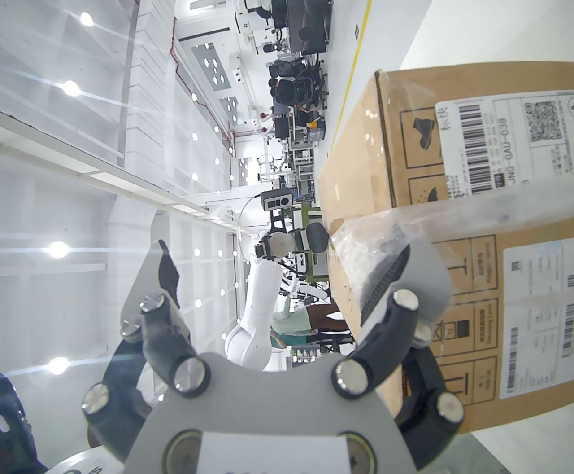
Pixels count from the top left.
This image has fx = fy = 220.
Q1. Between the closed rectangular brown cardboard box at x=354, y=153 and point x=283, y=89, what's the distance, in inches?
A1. Around 194.4 inches.

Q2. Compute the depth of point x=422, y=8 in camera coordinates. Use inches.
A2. Around 46.2 inches.

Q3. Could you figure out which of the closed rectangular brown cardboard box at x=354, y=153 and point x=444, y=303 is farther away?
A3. The closed rectangular brown cardboard box at x=354, y=153.

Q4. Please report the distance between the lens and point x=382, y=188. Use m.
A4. Around 0.129 metres.

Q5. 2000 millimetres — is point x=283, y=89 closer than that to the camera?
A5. Nope.

